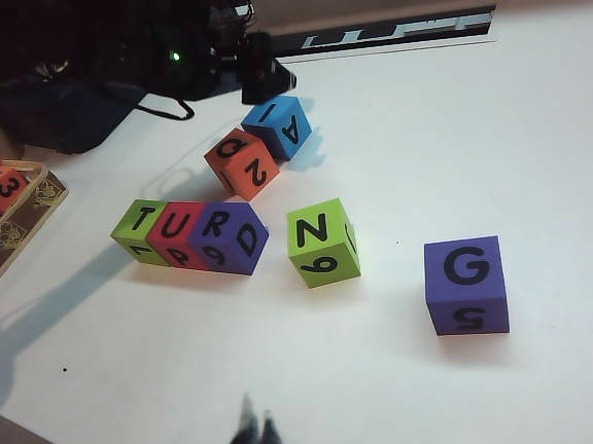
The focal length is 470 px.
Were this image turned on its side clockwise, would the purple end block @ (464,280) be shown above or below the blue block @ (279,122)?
below
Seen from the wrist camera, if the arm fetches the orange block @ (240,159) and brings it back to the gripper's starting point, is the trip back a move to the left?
no
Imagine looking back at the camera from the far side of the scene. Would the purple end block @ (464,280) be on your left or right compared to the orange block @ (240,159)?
left
